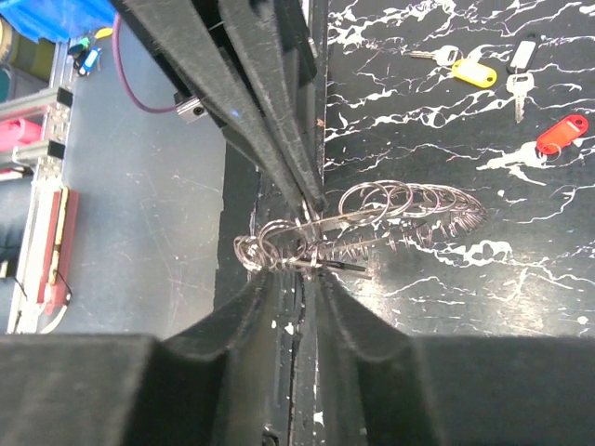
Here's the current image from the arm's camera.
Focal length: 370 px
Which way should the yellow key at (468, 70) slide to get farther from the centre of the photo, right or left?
right
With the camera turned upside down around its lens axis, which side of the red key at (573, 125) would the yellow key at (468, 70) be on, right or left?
right
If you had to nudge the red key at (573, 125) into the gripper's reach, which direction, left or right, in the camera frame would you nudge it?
left
